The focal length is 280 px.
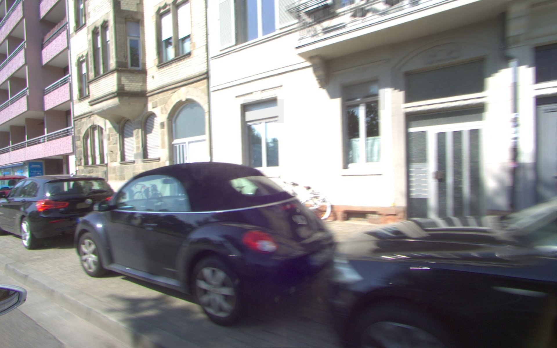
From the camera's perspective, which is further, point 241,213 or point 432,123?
point 432,123

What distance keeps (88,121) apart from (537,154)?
689 inches

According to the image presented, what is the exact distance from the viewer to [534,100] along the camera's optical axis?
16.8ft

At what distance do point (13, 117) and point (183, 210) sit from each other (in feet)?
82.8

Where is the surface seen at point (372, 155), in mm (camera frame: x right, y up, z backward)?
(2279, 553, -6959)

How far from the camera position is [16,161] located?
2287 centimetres

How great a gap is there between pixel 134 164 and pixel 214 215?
36.2ft

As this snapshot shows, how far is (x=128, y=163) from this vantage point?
12479mm

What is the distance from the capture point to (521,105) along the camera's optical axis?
5186mm

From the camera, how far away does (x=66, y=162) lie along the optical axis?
1945 cm

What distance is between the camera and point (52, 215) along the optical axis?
551 centimetres

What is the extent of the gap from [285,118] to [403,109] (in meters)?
3.05

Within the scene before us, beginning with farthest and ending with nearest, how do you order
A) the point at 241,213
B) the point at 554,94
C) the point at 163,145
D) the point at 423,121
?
the point at 163,145, the point at 423,121, the point at 554,94, the point at 241,213

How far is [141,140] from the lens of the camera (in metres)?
11.9

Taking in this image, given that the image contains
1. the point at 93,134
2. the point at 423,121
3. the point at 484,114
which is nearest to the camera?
the point at 484,114

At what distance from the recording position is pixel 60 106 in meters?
17.0

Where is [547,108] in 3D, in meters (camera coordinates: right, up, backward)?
(4.85, 1.24, -5.14)

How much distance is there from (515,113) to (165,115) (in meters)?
10.4

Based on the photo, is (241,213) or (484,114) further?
(484,114)

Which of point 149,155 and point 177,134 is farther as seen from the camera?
point 149,155

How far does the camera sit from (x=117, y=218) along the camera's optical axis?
11.5 feet

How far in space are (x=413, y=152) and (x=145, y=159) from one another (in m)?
10.1

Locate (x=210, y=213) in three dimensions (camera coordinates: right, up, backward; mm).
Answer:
(-668, -326, -2795)
